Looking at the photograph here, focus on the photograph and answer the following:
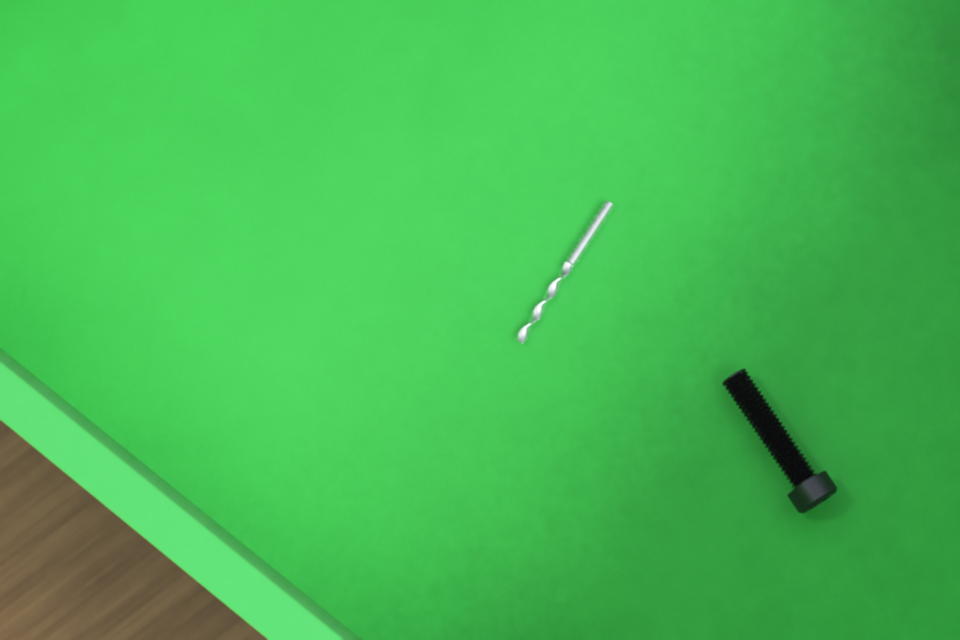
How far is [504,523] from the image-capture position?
1.394ft

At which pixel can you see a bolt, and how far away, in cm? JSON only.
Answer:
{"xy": [780, 444], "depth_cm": 41.8}

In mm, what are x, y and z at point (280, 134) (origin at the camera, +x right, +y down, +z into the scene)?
(-60, -55, 462)

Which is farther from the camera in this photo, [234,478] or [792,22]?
[792,22]

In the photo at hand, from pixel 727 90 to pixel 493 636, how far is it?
6.84 inches

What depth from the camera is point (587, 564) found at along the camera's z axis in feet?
1.380

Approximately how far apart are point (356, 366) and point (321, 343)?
0.041 ft

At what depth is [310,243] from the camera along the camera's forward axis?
45.1 cm

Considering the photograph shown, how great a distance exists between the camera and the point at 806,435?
42.8 centimetres

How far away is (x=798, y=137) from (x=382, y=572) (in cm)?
17.4

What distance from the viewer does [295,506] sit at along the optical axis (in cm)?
42.9

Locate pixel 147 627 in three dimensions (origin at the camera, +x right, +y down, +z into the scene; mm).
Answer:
(-91, 84, 425)

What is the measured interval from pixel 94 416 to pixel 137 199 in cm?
6.6

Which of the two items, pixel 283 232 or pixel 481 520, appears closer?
pixel 481 520

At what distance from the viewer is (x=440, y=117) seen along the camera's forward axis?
461 mm

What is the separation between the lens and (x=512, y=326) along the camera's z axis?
441 mm

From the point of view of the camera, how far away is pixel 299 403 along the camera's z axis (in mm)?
438
